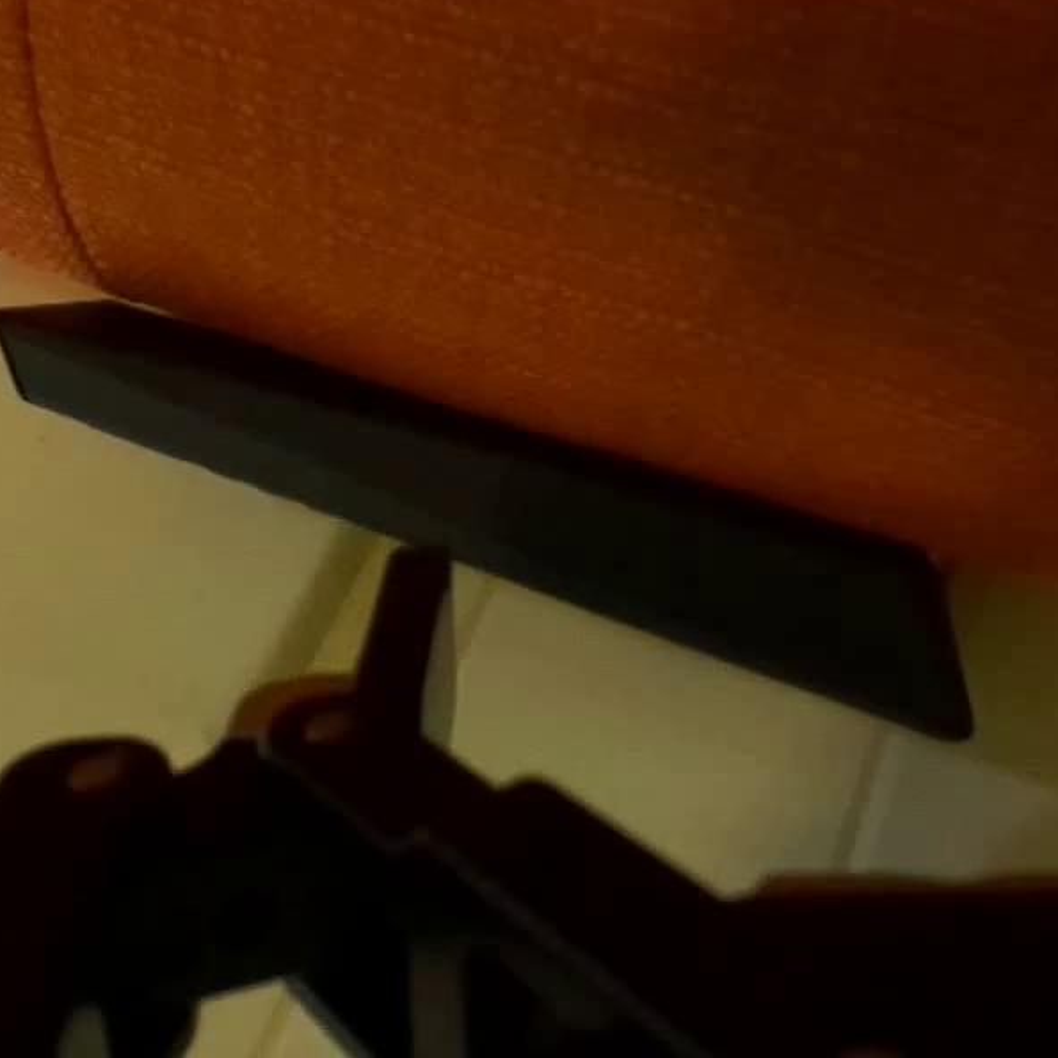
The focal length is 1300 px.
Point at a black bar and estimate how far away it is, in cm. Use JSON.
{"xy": [806, 598], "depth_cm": 21.8}
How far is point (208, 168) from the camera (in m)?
0.21
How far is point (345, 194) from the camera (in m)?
0.20
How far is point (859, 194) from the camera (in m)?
0.18
